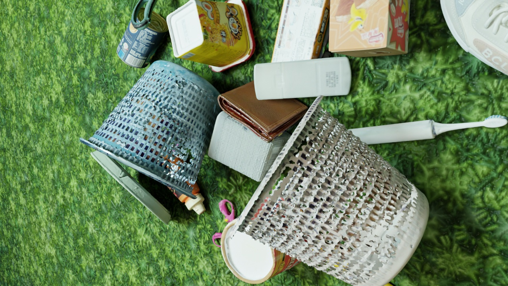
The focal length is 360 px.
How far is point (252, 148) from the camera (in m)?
0.594
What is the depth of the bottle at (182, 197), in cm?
78.7
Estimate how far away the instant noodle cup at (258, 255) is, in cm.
62.8
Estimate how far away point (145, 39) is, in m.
0.762
